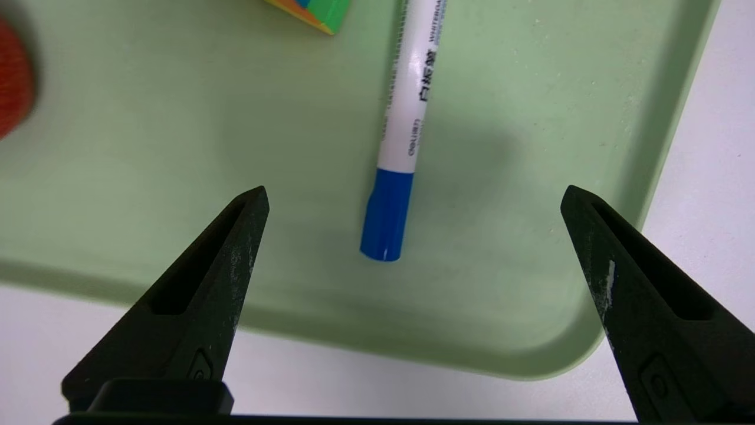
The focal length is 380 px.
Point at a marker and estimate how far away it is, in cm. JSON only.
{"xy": [415, 89], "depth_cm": 14.6}
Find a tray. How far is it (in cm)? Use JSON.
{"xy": [205, 102], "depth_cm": 16.5}
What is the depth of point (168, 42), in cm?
16.1
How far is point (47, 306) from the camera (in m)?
0.197
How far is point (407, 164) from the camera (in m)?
0.153
